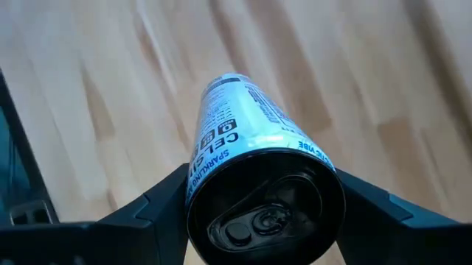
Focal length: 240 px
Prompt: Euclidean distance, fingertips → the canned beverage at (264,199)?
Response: 3.3 cm.

